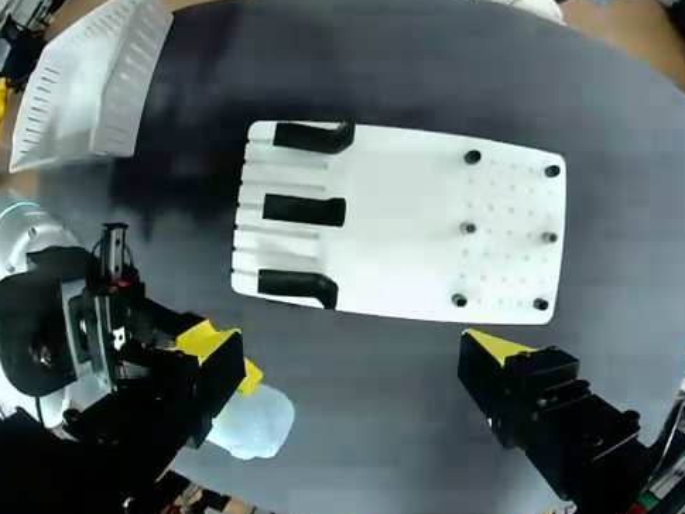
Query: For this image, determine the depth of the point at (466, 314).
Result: 9.3 inches.
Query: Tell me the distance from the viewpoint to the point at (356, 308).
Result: 9.8 inches.
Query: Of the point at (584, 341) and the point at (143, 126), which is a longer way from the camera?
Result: The point at (143, 126).
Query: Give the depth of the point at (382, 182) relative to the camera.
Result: 9.3 inches.
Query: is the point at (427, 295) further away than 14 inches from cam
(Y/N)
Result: N.
